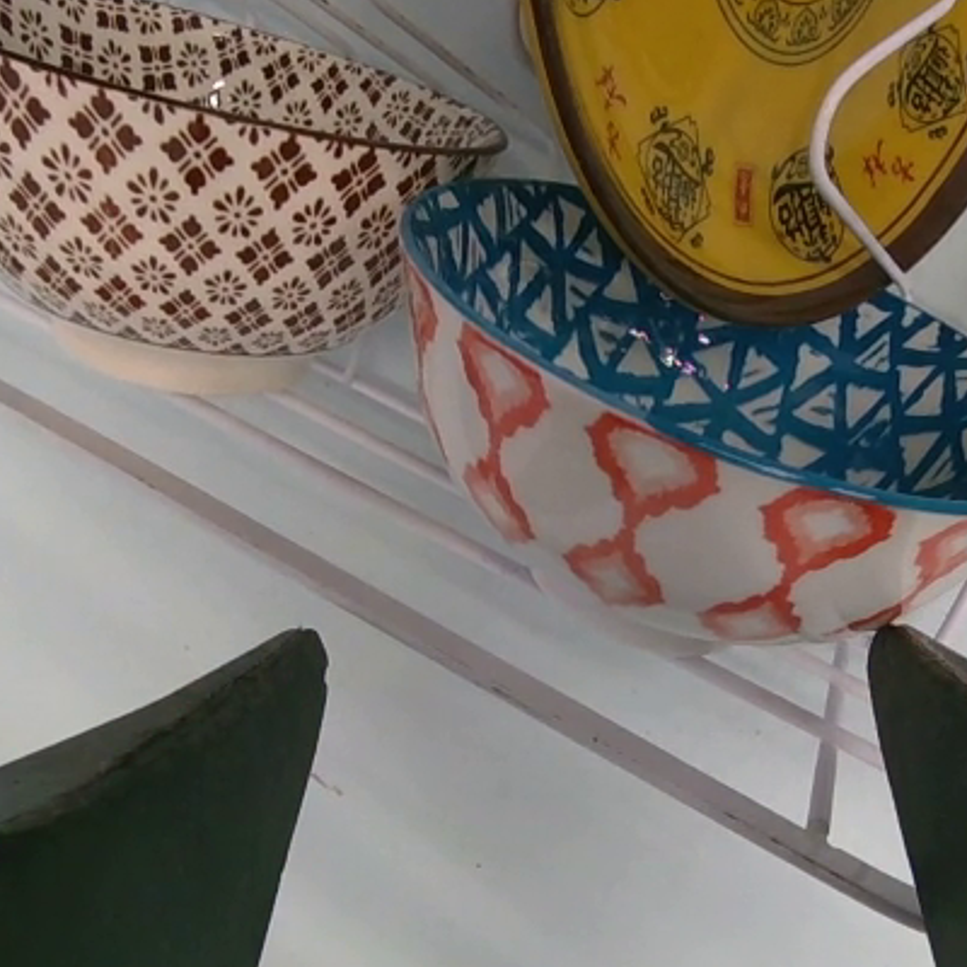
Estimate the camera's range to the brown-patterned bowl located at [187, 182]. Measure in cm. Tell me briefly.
Roughly 16 centimeters.
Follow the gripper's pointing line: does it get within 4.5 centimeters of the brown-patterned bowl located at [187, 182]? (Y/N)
N
